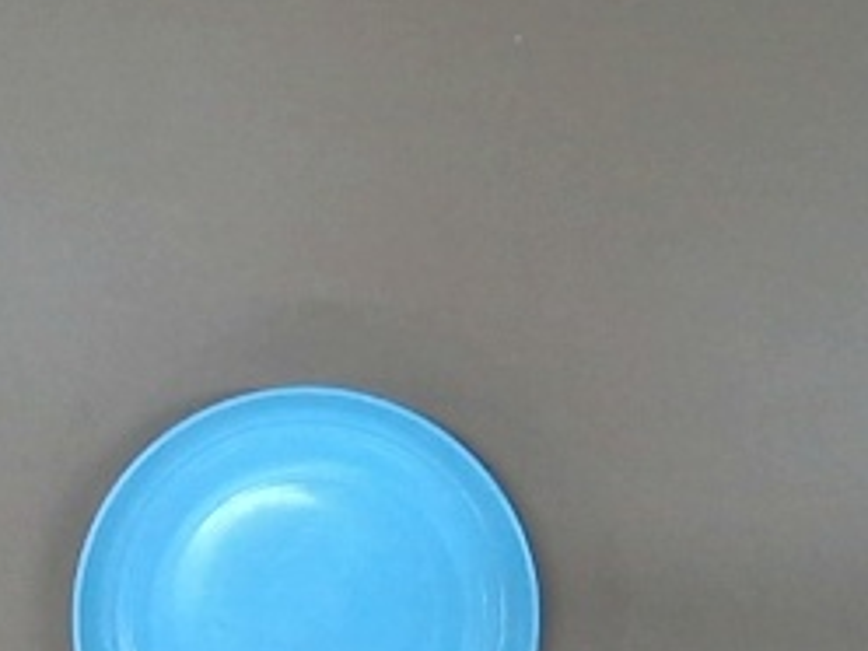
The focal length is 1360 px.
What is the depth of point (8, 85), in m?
0.59
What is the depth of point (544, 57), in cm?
59.5
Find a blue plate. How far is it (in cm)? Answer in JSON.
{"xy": [302, 589], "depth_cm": 60.2}
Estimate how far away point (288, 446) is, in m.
0.59
